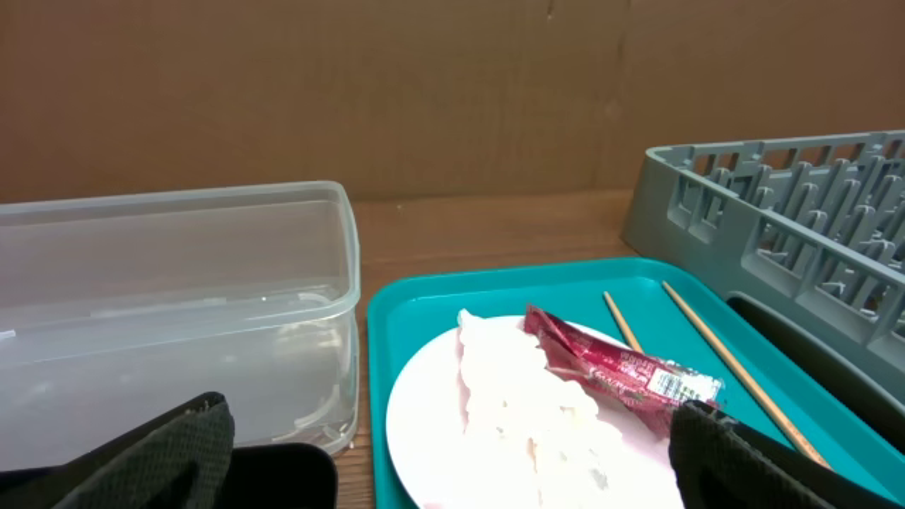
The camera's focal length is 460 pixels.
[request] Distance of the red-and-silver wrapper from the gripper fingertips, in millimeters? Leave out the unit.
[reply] 226
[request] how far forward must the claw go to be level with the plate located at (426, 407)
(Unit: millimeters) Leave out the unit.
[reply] 147
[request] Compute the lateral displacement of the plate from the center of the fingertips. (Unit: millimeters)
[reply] left by 17
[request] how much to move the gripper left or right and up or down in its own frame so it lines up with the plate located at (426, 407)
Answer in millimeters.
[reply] left by 17 and down by 141
